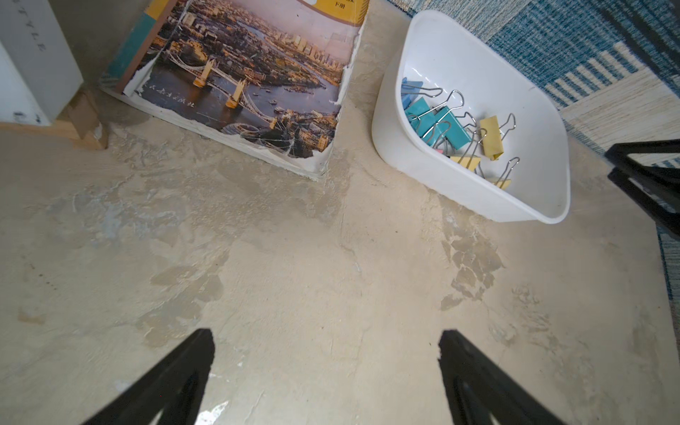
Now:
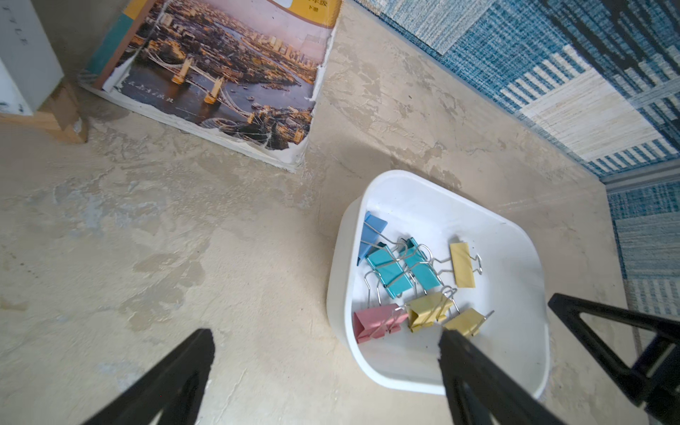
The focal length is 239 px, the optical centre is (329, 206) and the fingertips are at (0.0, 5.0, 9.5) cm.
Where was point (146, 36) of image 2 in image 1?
[167, 37]
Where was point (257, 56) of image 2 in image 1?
[281, 56]
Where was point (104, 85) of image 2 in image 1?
[125, 89]
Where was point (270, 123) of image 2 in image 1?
[293, 129]
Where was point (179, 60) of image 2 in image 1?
[201, 61]
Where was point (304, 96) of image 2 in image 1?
[328, 99]
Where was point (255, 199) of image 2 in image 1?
[275, 209]
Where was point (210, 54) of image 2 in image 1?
[233, 55]
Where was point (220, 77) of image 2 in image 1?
[242, 80]
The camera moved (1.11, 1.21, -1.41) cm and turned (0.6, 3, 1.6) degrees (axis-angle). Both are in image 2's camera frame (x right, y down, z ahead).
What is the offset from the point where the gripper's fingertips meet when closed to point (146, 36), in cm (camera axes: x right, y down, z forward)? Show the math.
Match in image 1: (167, 37)
Lens distortion: small
Without the rotation = (167, 37) rotated by (-0.6, -3, -1.6) degrees = (144, 39)
Parallax in y = 39 − 36 = 3 px, too small to triangulate
Depth by eye ≈ 20.2 cm
Right of the camera ≈ -15.5 cm
Down from the camera ≈ -13.5 cm
Offset = (right, down, depth) − fingertips = (-15.5, -13.5, 20.2) − (0.0, 5.0, 9.5) = (-15.5, -18.5, 10.7) cm
Would the fingertips close on that exact spot? no
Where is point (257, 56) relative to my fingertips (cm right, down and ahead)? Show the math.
Match in image 1: (281, 56)
Lens distortion: small
Without the rotation = (281, 56) rotated by (-0.6, -3, -1.6) degrees = (264, 59)
Parallax in x = 264 − 257 = 7 px, too small to triangulate
Depth by eye ≈ 23.7 cm
Right of the camera ≈ -7.1 cm
Down from the camera ≈ -14.0 cm
Offset = (right, down, depth) − fingertips = (-7.1, -14.0, 23.7) − (0.0, 5.0, 9.5) = (-7.1, -19.0, 14.2) cm
Would the fingertips close on that exact spot? no
